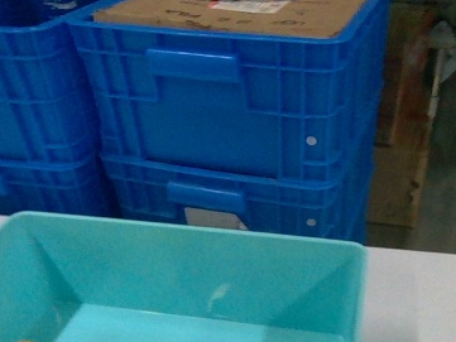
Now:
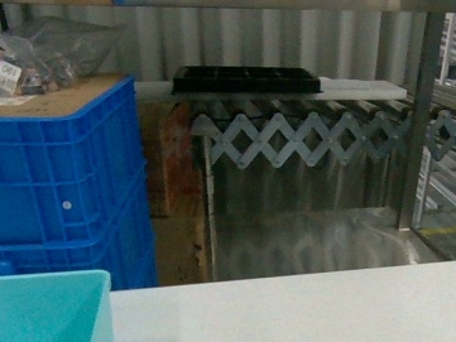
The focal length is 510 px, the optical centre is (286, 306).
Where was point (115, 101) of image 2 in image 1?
[373, 13]
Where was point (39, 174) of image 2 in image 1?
[291, 104]
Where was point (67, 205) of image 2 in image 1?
[311, 140]
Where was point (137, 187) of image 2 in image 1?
[371, 114]
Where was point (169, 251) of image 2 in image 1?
[383, 185]
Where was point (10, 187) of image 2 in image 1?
[258, 114]
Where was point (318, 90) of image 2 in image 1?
out of view
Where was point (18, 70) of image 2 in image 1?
out of view
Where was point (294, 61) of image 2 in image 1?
out of view
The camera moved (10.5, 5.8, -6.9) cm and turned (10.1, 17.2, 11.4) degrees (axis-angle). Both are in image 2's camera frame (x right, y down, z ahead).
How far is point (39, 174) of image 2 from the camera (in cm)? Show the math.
Match in image 1: (291, 104)
Lens distortion: small
Without the rotation = (291, 104) rotated by (-10.1, -17.2, -11.4) degrees = (106, 213)
Shift in x = 106 - 39 = 67 px
Pixels from centre = 106 - 286 = -180 px
Depth = (focal length · move right - pixels from centre · move ahead) / shift = (510 · 10.5 - (-180) · (-6.9)) / 67 = (5355 - 1242) / 67 = 4113 / 67 = 61.4 cm
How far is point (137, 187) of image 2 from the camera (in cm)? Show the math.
Match in image 1: (371, 114)
Lens distortion: small
Without the rotation = (371, 114) rotated by (-10.1, -17.2, -11.4) degrees = (188, 213)
Shift in x = 188 - 137 = 51 px
Pixels from centre = 188 - 286 = -98 px
Depth = (focal length · move right - pixels from centre · move ahead) / shift = (510 · 10.5 - (-98) · (-6.9)) / 51 = (5355 - 676.2) / 51 = 4678.8 / 51 = 91.7 cm
